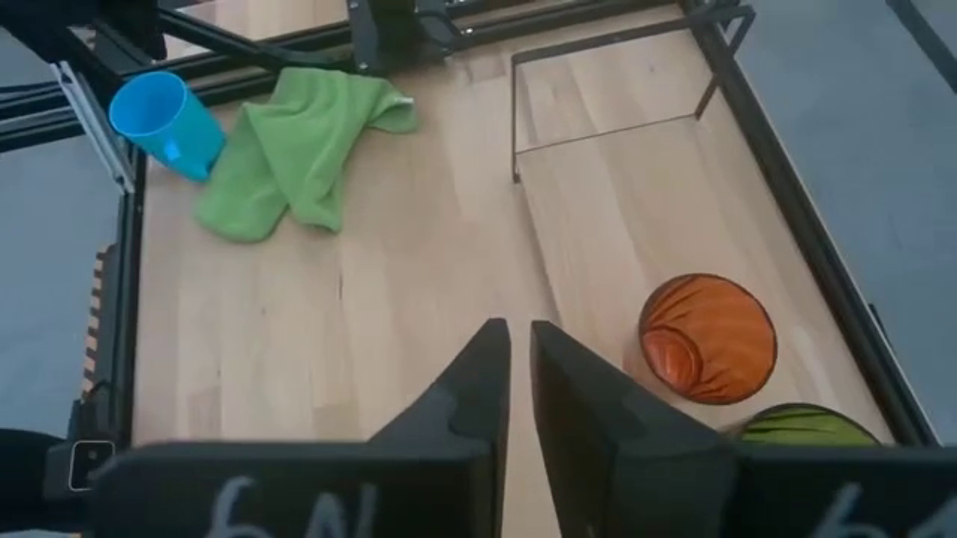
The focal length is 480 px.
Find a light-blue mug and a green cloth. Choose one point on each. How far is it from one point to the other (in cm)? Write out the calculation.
Light-blue mug: pixel (160, 117), depth: about 55.6 cm
Green cloth: pixel (277, 171), depth: about 55.8 cm
Difference across the image: about 15.0 cm
Depth difference = 55.8 - 55.6 = 0.2 cm
Distance = sqrt(difference across the image^2 + depth difference^2) = sqrt(15.0^2 + 0.2^2) = 15.0 cm
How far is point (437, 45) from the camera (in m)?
0.605
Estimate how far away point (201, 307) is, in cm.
53.7
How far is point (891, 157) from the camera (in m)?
1.454
